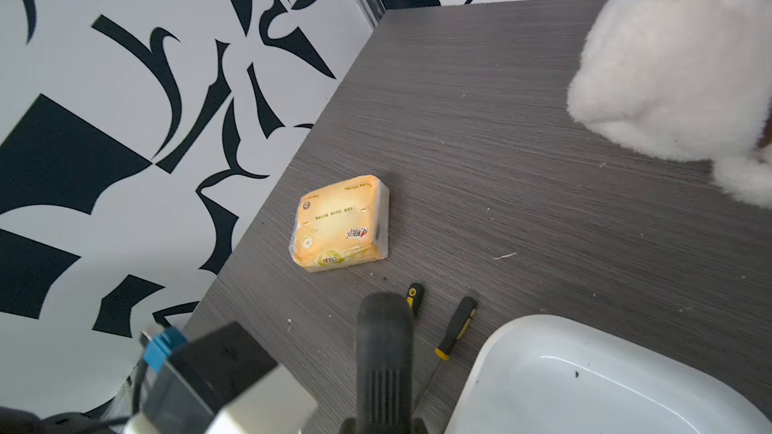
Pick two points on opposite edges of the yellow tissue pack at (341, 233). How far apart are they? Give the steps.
True span ~ 11.0 cm
Edges: (332, 185), (348, 265)
Span in pixels = sqrt((348 - 332)**2 + (265 - 185)**2) = 82 px
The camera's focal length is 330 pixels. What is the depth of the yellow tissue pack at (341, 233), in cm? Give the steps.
Depth = focal length * true span / span in pixels = 330 * 11.0 / 82 = 44.3 cm
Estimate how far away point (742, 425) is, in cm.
17.7
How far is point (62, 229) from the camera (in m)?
0.456
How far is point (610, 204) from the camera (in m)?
0.303
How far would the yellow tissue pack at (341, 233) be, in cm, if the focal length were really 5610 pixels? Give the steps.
Depth = focal length * true span / span in pixels = 5610 * 11.0 / 82 = 752.6 cm
